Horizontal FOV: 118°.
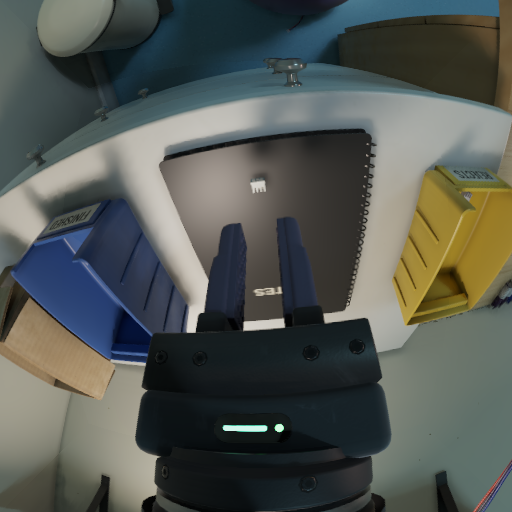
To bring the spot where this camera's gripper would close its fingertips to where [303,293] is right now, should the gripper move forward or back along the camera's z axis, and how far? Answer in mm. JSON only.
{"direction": "back", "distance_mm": 42}

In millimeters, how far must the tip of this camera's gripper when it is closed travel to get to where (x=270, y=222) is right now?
59

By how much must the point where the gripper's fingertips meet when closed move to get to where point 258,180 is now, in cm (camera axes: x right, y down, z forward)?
(-0.1, -3.7, 2.9)

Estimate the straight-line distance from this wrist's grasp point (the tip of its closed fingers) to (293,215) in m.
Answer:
0.060

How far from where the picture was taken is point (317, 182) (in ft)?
0.529

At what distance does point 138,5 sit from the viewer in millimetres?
375

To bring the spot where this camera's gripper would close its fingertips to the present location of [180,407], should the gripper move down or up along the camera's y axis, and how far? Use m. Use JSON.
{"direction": "down", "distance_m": 0.053}

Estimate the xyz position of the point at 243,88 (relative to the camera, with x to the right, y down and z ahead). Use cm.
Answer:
(-1.5, -20.4, 25.5)

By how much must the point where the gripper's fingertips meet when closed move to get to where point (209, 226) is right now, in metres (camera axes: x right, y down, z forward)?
(-0.039, -0.010, 0.059)

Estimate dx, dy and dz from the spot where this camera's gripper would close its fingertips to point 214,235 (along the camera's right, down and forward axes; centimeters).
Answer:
(-3.6, -0.4, 6.6)

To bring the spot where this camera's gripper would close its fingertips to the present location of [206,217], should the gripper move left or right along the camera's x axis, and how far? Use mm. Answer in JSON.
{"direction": "left", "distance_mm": 40}

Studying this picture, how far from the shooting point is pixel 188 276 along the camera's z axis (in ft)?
0.825

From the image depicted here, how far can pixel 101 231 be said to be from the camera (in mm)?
146

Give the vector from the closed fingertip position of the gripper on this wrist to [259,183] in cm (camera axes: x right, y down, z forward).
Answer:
(0.0, -3.4, 2.6)

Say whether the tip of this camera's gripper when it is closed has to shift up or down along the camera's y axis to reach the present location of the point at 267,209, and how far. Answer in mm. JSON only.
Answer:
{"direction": "up", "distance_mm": 21}

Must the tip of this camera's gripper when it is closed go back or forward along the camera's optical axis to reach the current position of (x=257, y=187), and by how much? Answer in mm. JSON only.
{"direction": "forward", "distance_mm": 28}

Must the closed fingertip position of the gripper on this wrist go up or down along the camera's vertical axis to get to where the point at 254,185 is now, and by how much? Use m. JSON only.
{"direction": "up", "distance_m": 0.033}
